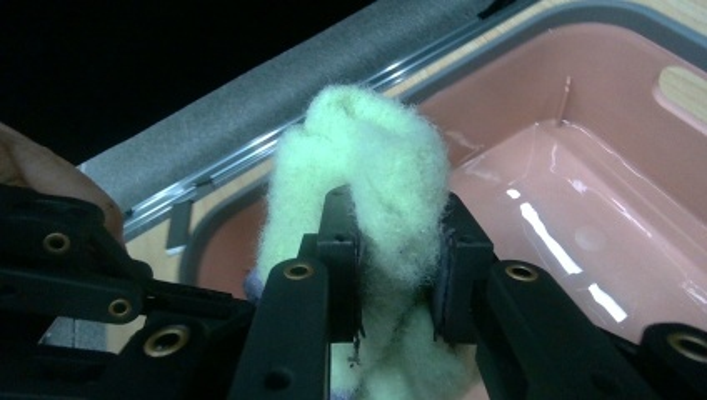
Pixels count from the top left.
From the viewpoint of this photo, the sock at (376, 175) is 8.0 cm away.
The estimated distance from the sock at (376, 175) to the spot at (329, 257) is 2.1 cm.
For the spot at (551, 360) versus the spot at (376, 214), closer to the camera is the spot at (551, 360).
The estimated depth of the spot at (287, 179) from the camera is 9.1 cm.
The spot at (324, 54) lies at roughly 114.9 cm from the camera.
